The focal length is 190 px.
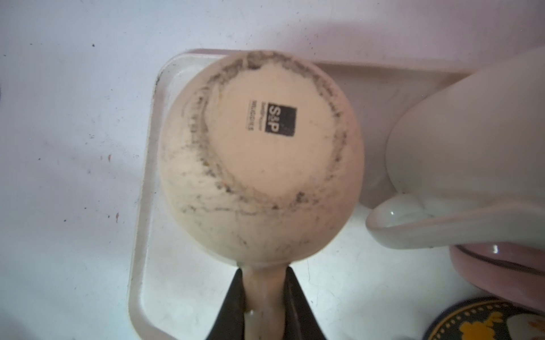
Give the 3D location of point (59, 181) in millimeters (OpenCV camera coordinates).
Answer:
(-251, 14, 236)

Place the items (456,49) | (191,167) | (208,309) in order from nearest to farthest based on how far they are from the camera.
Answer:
(191,167) → (456,49) → (208,309)

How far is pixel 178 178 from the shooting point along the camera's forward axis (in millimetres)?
63

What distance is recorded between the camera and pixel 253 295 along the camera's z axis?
7.2 cm

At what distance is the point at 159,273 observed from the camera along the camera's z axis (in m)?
0.198

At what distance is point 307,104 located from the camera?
0.069m

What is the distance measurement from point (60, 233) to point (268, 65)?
32.3cm

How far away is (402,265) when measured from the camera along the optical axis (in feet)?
0.465

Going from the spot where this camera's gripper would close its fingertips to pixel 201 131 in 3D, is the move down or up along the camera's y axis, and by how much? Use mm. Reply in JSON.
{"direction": "up", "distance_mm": 62}

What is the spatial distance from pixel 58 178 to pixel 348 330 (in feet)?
1.150

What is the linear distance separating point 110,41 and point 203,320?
295mm

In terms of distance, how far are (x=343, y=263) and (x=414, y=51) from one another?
15.9 centimetres

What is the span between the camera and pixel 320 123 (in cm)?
6.7

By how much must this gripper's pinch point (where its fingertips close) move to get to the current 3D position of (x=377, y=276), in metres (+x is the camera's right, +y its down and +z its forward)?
(0.090, 0.027, 0.052)

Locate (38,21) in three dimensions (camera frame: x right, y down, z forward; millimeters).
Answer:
(-283, -177, 241)

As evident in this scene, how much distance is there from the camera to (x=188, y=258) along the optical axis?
7.40 inches

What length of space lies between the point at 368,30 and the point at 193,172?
16.9cm

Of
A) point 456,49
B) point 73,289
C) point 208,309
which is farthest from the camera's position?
point 73,289

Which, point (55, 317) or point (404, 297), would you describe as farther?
point (55, 317)

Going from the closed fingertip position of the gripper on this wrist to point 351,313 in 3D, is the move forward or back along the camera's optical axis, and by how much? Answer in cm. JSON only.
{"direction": "forward", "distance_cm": 5.7}

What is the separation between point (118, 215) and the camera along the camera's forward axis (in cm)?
21.3

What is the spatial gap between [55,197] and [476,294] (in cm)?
42.3

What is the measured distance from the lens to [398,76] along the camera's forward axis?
13.9cm

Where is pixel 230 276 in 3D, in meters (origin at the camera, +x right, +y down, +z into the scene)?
(-0.029, 0.093, 0.177)

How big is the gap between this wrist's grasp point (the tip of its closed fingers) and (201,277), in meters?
0.117

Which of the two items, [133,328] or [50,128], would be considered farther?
[50,128]
